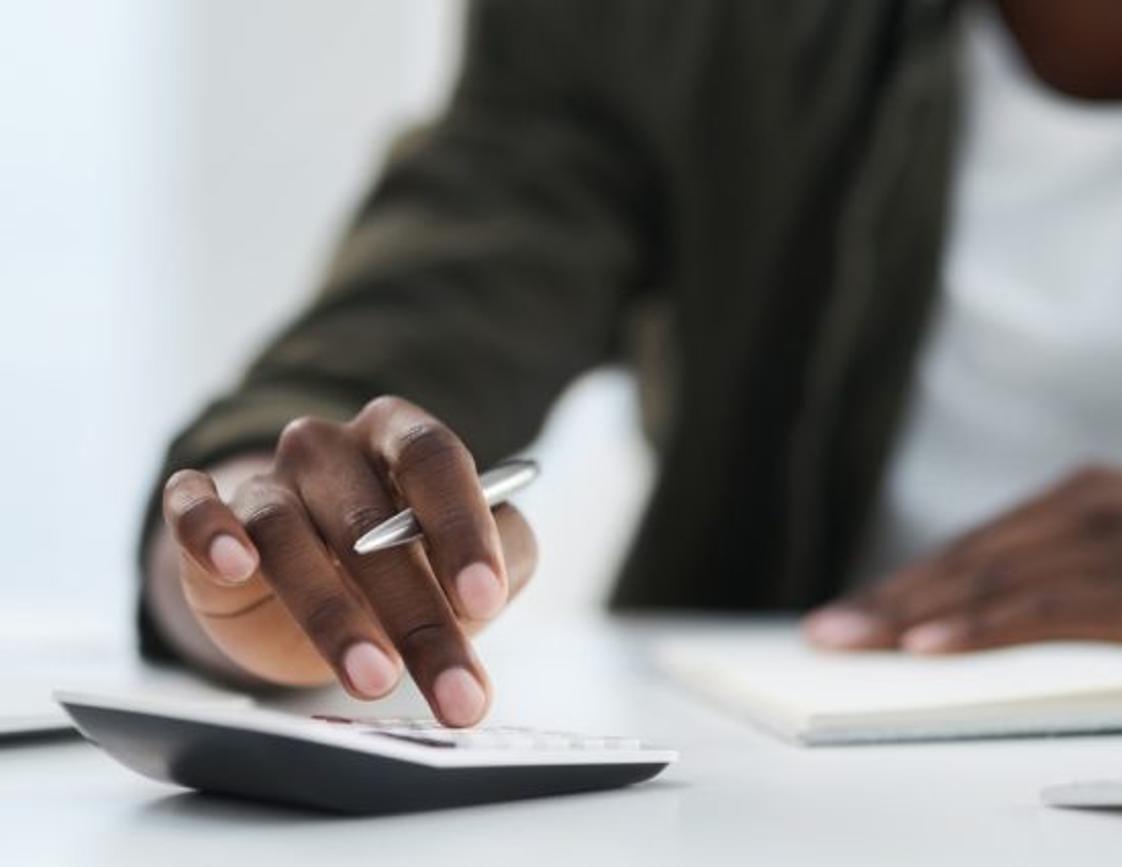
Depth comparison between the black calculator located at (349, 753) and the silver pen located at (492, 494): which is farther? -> The silver pen
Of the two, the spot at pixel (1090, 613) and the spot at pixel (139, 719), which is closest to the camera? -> The spot at pixel (139, 719)
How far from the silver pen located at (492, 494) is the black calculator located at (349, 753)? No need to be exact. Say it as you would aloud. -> Fourteen centimetres
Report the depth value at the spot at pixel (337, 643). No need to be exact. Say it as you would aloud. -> Sixty-seven centimetres
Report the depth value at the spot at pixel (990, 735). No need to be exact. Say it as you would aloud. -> Seventy-six centimetres
